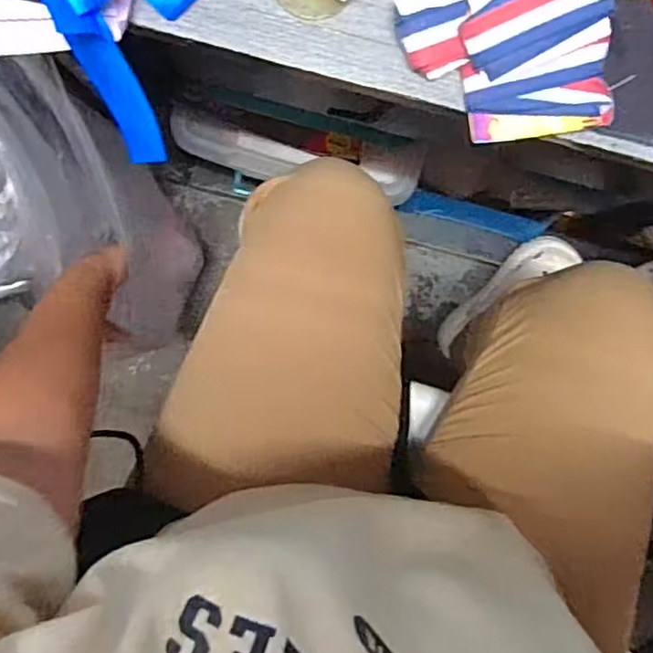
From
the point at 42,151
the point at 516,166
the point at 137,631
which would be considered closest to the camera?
the point at 137,631

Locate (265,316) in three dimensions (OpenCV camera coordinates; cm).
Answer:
(-5.0, -1.3, 53.9)

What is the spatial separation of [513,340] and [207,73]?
425 mm

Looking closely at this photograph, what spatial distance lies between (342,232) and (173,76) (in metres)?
0.299

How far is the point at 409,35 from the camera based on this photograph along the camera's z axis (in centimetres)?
33.1

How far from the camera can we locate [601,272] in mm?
531

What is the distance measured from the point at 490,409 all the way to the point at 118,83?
37.0 centimetres

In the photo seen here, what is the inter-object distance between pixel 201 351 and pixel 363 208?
0.177 m

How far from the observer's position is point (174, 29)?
338 mm

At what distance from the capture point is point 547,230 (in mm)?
899

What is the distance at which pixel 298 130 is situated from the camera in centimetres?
71.2

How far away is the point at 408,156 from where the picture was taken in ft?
2.407

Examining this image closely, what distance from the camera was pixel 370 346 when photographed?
554 millimetres

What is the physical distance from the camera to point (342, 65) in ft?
1.127

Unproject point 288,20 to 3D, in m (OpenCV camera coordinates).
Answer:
(-0.022, -0.172, 0.342)

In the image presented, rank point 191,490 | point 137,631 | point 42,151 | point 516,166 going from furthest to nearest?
point 516,166 → point 42,151 → point 191,490 → point 137,631

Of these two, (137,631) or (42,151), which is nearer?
(137,631)

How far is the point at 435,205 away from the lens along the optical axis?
0.915 m

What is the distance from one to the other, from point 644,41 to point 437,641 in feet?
1.055

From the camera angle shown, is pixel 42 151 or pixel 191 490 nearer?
pixel 191 490

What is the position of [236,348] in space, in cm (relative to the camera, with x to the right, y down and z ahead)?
(-7.3, 1.3, 53.5)

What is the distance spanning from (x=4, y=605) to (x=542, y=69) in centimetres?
33.8
